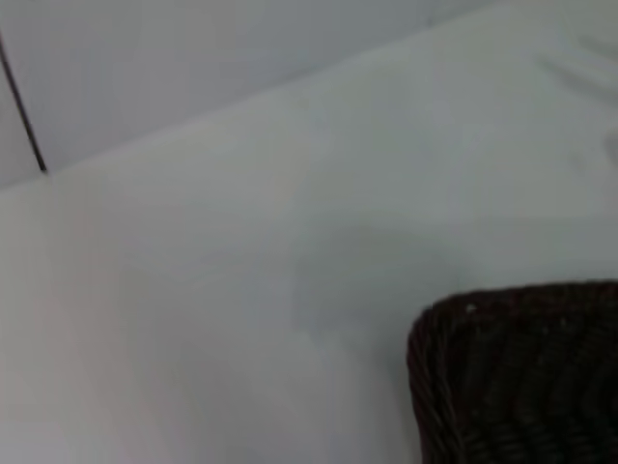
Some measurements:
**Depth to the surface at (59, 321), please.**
37.0 cm

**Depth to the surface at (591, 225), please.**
44.6 cm

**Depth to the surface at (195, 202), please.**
43.0 cm

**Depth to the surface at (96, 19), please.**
36.5 cm

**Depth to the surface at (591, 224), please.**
44.7 cm

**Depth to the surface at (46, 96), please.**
38.6 cm

